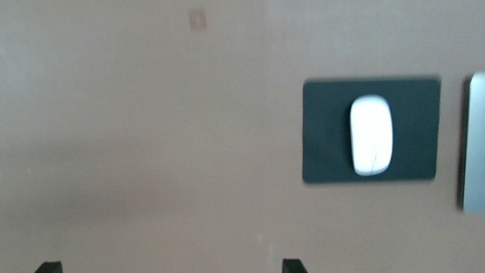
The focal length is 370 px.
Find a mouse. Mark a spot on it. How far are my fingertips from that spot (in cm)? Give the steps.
Where the fingertips would meet: at (174, 267), depth ≈ 16.4 cm
Mouse: at (369, 113), depth ≈ 53.4 cm
Forward = object depth - fingertip depth = 53.4 - 16.4 = 37.0 cm
Right of the fingertips ≈ 26.0 cm
Down from the fingertips ≈ -8.3 cm
Total distance = sqrt(forward^2 + right^2 + down^2) = sqrt(37.0^2 + 26.0^2 + (-8.3)^2) = 46.0 cm
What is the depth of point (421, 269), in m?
0.59
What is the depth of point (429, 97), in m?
0.55
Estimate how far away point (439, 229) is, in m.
0.58
